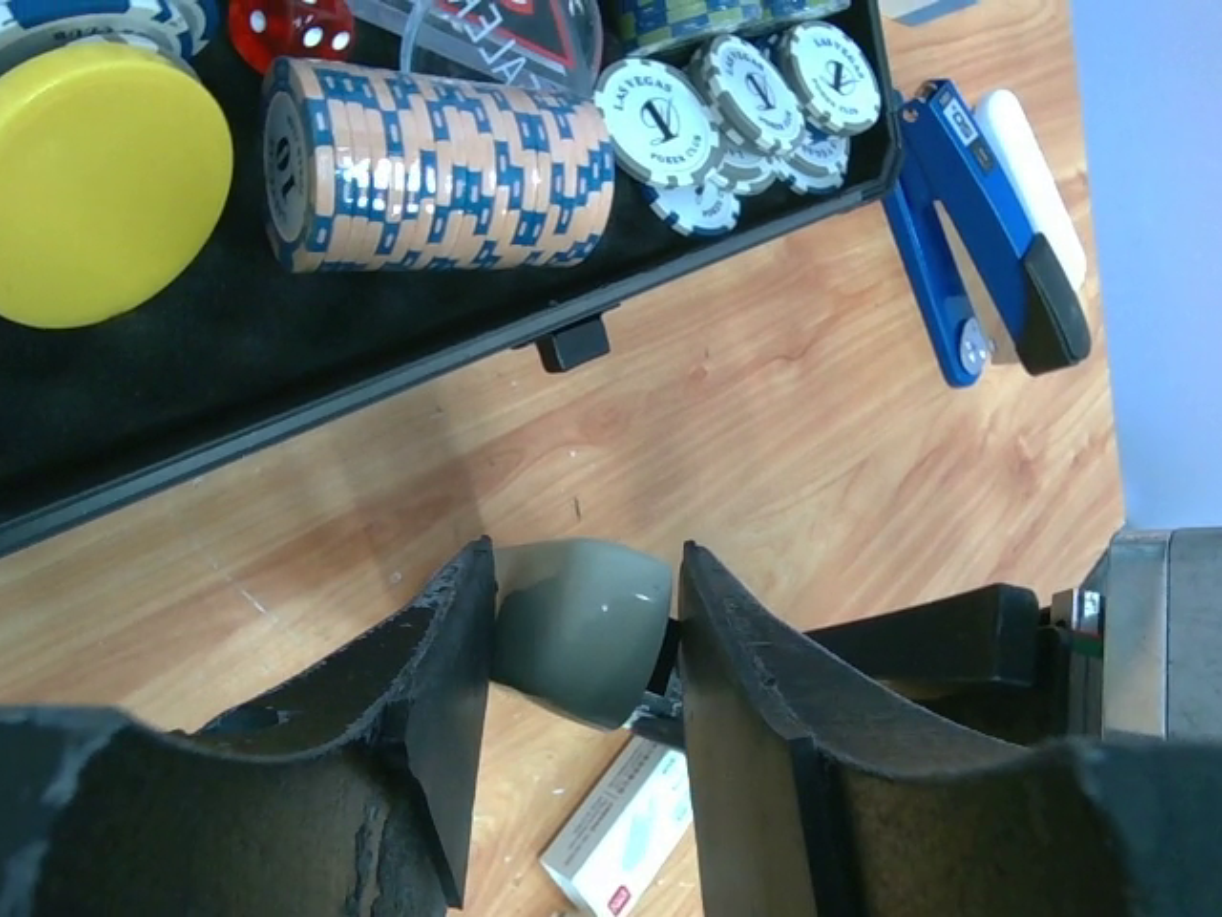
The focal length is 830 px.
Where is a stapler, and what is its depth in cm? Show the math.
Position in the image: (970, 201)
Edge pixels: (930, 81), (1034, 372)
Size in pixels = √((1034 − 930)² + (372 − 81)²) = 309 px
Physical size ≈ 14.2 cm
Distance from the camera = focal length × physical size / size in pixels = 830 × 14.2 / 309 = 38.1 cm
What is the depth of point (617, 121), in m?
0.22
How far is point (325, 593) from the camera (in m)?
0.21
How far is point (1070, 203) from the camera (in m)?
0.52
